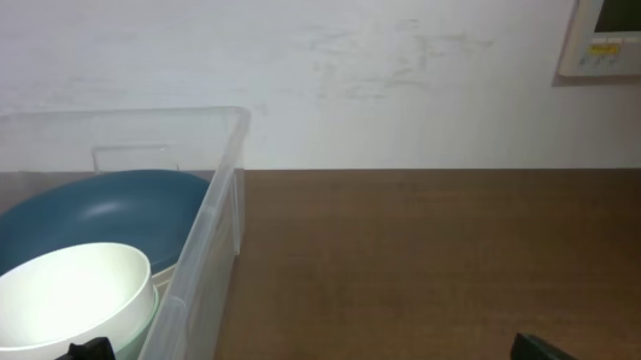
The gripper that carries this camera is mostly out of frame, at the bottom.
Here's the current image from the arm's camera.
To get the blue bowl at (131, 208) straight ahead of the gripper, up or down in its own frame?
In the end effector's frame, the vertical direction toward the blue bowl at (131, 208) is down.
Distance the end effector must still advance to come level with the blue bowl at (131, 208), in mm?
Approximately 320 millimetres.
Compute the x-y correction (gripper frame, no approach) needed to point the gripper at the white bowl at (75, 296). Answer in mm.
Move the gripper 122 millimetres to the left and 54 millimetres down.
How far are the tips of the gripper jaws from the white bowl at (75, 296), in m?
0.165 metres away.
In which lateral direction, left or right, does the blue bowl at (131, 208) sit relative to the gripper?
Left, no doubt.
